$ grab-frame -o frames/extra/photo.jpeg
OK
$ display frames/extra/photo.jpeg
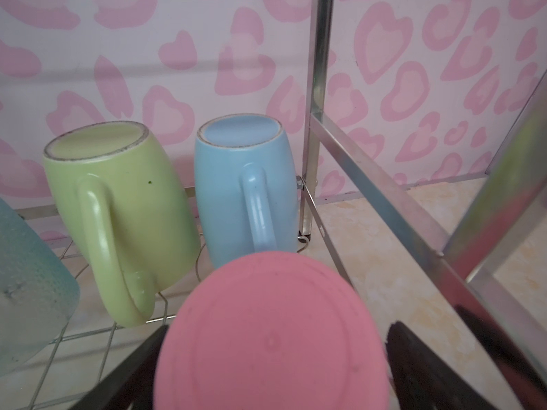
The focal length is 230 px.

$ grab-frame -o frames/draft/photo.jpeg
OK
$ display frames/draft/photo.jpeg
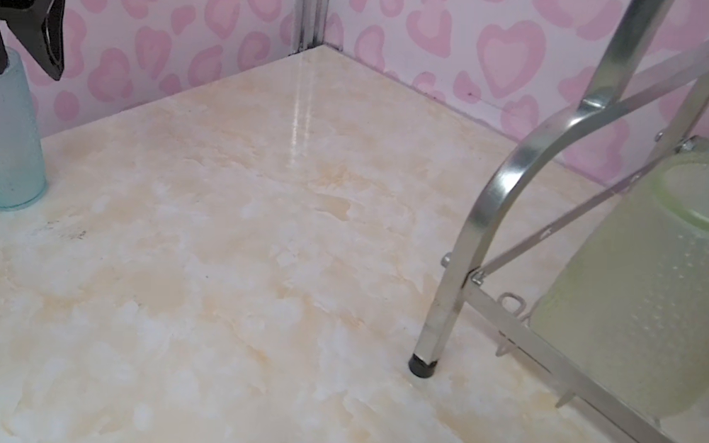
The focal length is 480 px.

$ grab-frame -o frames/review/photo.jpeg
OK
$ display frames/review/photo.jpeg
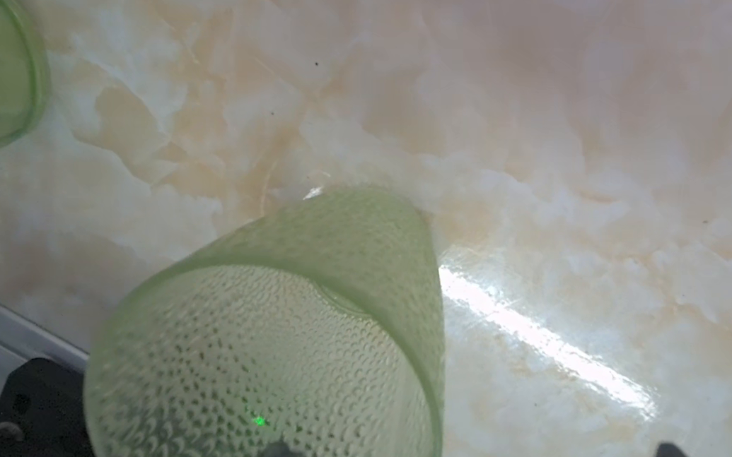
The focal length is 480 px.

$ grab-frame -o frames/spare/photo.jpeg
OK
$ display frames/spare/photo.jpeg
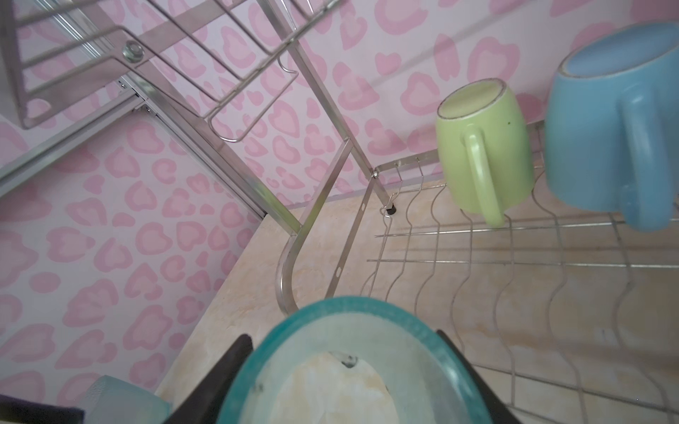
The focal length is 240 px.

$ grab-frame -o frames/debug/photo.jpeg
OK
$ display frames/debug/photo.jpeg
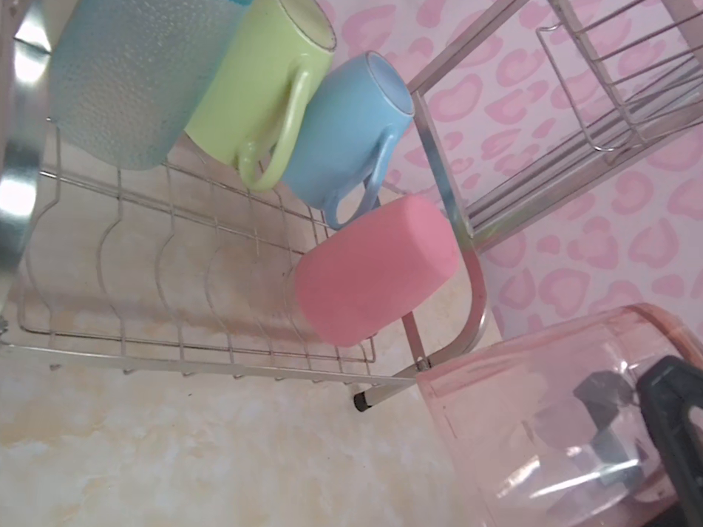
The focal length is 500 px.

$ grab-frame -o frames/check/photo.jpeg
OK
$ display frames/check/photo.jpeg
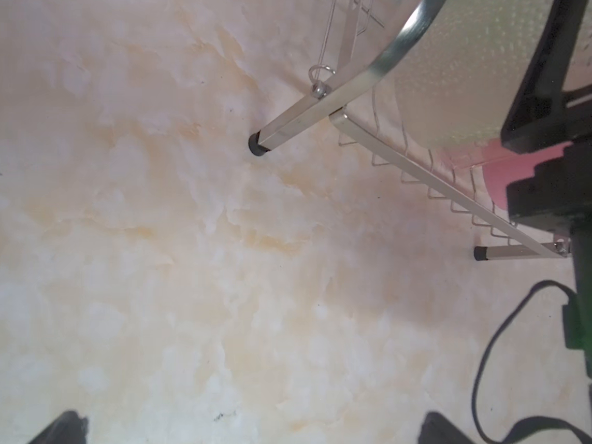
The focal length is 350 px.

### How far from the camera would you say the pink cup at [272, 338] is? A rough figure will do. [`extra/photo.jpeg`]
about 6 centimeters

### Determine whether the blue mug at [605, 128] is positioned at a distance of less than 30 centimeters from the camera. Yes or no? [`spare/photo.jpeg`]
yes

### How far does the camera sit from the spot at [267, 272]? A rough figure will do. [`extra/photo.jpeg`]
about 7 centimeters

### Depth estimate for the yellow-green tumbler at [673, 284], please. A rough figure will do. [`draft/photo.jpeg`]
about 23 centimeters

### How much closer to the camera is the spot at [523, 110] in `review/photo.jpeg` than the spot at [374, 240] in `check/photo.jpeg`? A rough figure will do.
17 centimeters

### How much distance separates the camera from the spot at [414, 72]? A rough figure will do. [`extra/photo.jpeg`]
about 30 centimeters

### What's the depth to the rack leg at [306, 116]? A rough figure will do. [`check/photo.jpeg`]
about 21 centimeters

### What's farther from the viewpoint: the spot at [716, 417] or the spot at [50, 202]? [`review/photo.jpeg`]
the spot at [50, 202]

